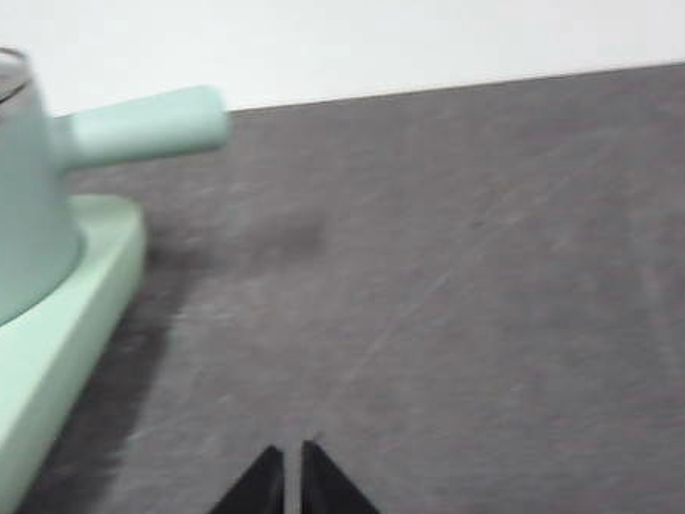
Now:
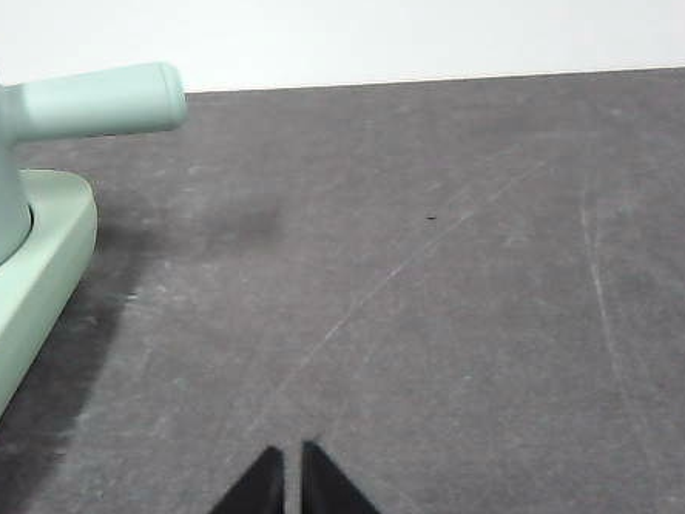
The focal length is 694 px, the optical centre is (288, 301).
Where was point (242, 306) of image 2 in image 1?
[287, 322]
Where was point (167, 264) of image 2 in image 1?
[213, 282]
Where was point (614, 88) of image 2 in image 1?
[665, 82]
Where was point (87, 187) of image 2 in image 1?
[134, 211]
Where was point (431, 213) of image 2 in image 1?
[476, 220]
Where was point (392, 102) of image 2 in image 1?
[434, 109]
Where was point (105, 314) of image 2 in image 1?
[154, 334]
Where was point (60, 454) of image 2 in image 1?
[113, 475]
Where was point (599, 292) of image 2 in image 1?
[653, 295]
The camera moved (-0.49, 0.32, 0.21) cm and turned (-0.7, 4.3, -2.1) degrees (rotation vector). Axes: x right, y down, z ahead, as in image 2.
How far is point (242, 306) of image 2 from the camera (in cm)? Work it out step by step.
Match in image 1: (287, 322)
Lens distortion: small
Without the rotation = (287, 322) rotated by (0.7, -4.3, 2.1) degrees = (234, 313)
Disparity in x = 234 - 242 = -8 px, too small to triangulate
Estimated depth ≈ 37.7 cm
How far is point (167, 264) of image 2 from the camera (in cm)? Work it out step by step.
Match in image 1: (213, 282)
Lens distortion: small
Without the rotation = (213, 282) rotated by (0.7, -4.3, 2.1) degrees = (161, 270)
Disparity in x = 161 - 167 = -6 px, too small to triangulate
Estimated depth ≈ 41.7 cm
